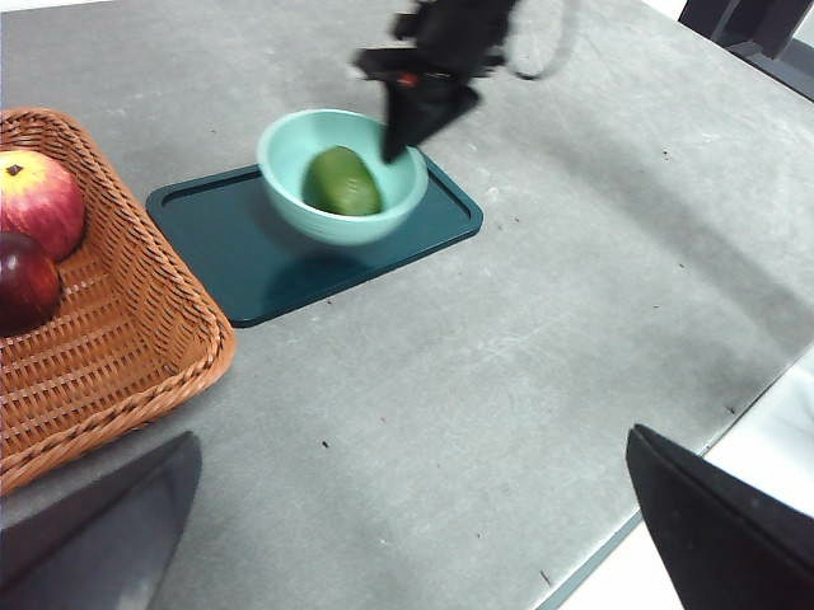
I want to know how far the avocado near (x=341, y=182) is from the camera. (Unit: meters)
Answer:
That's 0.456 m.
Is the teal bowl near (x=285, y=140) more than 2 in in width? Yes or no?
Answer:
Yes
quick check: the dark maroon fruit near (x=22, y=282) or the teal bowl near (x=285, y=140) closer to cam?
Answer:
Pretty sure it's the dark maroon fruit.
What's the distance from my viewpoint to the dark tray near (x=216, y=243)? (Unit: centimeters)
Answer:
Roughly 47.4 cm.
